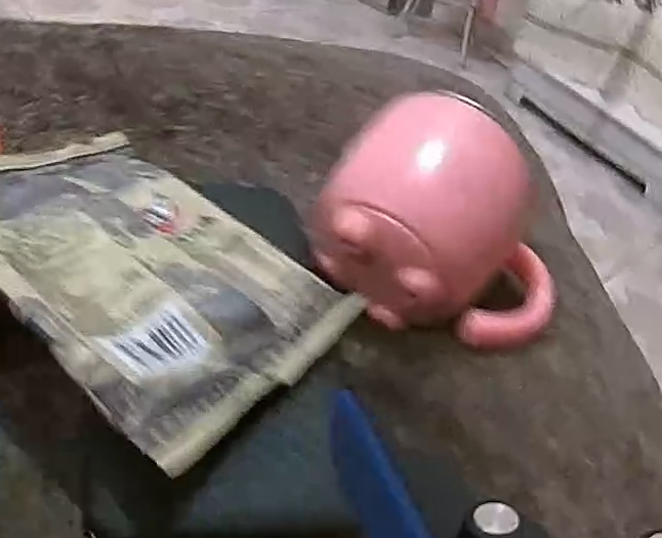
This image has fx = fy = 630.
**Question:** Give me the depth of the point at (429, 139). Tell me briefly.
**Answer:** It's about 0.23 m away.

**Question:** dist the point at (318, 334) to the point at (638, 77)? Tell me briefly.
**Answer:** 1.84 m or so.

**Question:** Along the viewing direction, how far away is the point at (603, 142)? Tell me briefly.
**Answer:** The depth is 1.82 m.

**Question:** Give me the depth of the point at (190, 9). Tell me briefly.
**Answer:** Estimated at 1.97 m.

